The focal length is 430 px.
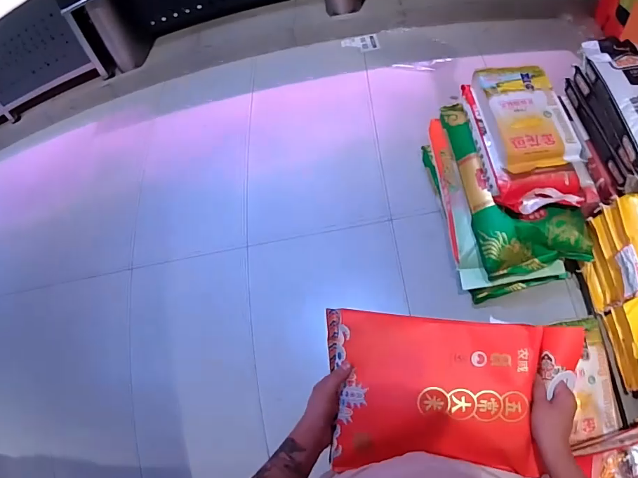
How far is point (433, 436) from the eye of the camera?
1.764 ft

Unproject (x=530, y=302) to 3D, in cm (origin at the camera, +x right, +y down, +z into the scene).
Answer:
(74.8, 23.7, 140.5)

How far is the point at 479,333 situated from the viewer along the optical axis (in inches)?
22.77

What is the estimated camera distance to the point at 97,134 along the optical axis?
197.3 cm

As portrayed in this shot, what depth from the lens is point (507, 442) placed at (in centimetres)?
52.0

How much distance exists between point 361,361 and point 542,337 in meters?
0.268

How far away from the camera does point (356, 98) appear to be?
6.206 ft

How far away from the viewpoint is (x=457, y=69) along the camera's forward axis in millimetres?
1828

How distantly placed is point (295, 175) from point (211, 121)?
0.556m

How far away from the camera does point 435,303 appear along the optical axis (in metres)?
1.463

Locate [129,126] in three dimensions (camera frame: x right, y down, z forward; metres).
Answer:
(-0.991, -0.534, 1.983)

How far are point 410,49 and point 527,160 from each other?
1.169m

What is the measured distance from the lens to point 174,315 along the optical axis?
1.670 metres

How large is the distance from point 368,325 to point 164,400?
1.236 meters

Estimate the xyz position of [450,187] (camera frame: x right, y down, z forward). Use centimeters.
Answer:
(44.0, -17.6, 140.2)

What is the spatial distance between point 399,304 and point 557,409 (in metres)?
0.996

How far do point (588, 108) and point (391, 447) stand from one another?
1147mm

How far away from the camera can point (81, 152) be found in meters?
1.938
